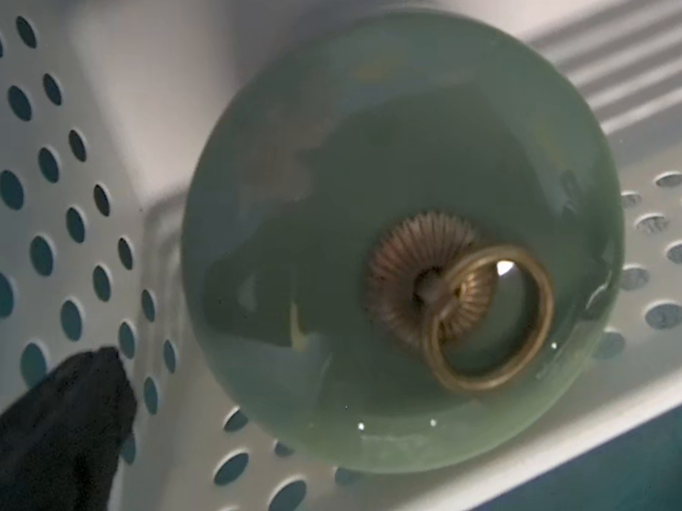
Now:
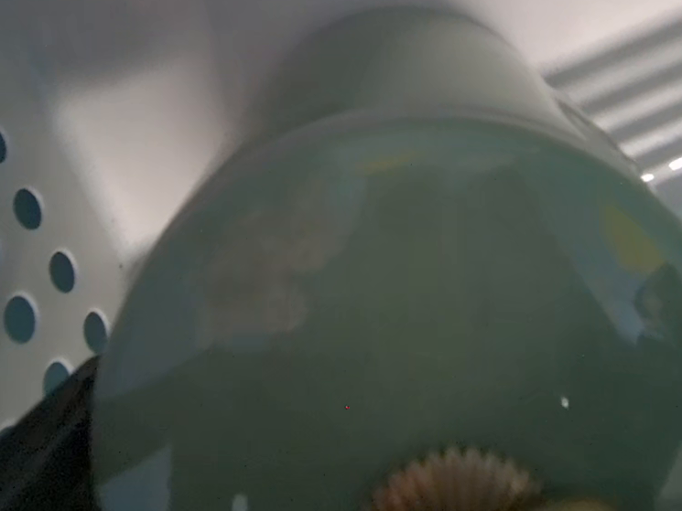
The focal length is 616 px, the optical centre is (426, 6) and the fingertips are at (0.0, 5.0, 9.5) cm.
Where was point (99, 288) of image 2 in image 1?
[126, 220]
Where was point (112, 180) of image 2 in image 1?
[137, 139]
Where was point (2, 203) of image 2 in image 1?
[61, 136]
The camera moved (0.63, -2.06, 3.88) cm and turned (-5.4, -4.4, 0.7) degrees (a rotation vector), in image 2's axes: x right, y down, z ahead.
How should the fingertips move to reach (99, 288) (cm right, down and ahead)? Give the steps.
In image 1: (126, 220)
Lens distortion: small
With the camera's turn undone = (126, 220) rotated by (5.4, 4.4, -0.7) degrees = (192, 154)
Parallax in y = 154 - 288 = -134 px
Pixels from centre = 154 - 6 = 148 px
Depth = (focal length × move down - pixels from centre × move ahead) / parallax = (616 × (-2.06) - 148 × 3.88) / (-134) = (-1268.96 - 574.24) / (-134) = -1843.2 / (-134) = 13.8 cm
Right of the camera ≈ -7.4 cm
Down from the camera ≈ 5.8 cm
Offset = (right, down, depth) - fingertips = (-7.4, 5.8, 13.8) - (0.0, 5.0, 9.5) = (-7.4, 0.8, 4.3) cm
Is that point where the fingertips would close? no
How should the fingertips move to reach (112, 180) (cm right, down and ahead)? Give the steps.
In image 1: (137, 139)
Lens distortion: small
With the camera's turn undone = (137, 139) rotated by (5.4, 4.4, -0.7) degrees = (198, 79)
Parallax in y = 79 - 180 = -101 px
Pixels from centre = 79 - 6 = 73 px
Depth = (focal length × move down - pixels from centre × move ahead) / parallax = (616 × (-2.06) - 73 × 3.88) / (-101) = (-1268.96 - 283.24) / (-101) = -1552.2 / (-101) = 15.4 cm
Right of the camera ≈ -7.9 cm
Down from the camera ≈ 4.0 cm
Offset = (right, down, depth) - fingertips = (-7.9, 4.0, 15.4) - (0.0, 5.0, 9.5) = (-7.9, -1.0, 5.9) cm
Is that point where the fingertips would close? no
